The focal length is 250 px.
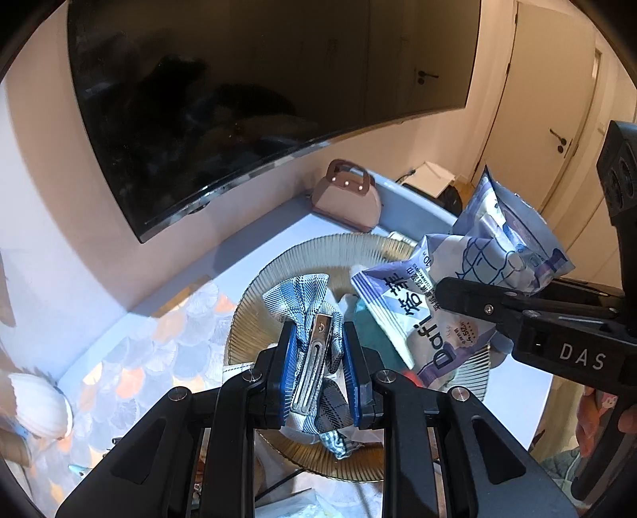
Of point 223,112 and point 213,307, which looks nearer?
point 223,112

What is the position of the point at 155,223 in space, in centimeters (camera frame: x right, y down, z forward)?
(-13.1, -3.5, 16.7)

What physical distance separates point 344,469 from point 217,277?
0.29 m

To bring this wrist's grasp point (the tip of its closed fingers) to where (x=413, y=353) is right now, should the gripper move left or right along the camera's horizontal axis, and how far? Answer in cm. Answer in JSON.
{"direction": "right", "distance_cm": 5.9}

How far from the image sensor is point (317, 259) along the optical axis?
0.31 meters

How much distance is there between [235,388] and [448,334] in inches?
4.57

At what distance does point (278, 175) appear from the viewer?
1.288 ft

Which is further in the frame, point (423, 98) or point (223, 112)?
point (423, 98)

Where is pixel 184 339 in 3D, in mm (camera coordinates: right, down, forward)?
(-170, 95, 275)

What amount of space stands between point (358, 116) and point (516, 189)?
2.01m

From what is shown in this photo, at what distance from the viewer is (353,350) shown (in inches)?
3.80

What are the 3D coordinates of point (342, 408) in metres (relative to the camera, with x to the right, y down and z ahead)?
(0.012, 0.067, 0.101)

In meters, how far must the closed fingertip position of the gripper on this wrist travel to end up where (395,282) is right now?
0.05

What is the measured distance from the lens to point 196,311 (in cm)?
30.2

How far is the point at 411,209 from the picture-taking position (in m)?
0.35

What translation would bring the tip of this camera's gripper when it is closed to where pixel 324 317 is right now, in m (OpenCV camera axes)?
(0.004, -0.010, -0.012)

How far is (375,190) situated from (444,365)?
29.8cm

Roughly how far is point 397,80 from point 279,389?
1.354ft

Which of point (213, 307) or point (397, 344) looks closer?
point (397, 344)

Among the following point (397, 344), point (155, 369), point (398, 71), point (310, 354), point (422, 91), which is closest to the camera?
point (310, 354)

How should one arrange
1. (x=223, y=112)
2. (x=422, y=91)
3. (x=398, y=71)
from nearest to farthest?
(x=223, y=112), (x=398, y=71), (x=422, y=91)

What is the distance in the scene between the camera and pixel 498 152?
149.0 centimetres

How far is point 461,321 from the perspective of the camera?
0.390ft

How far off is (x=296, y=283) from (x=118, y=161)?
15.1 cm

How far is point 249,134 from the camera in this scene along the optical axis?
187 millimetres

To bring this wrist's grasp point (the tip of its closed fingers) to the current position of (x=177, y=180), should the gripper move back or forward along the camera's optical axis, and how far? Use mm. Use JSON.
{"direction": "forward", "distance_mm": 33}

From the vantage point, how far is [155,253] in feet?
0.96
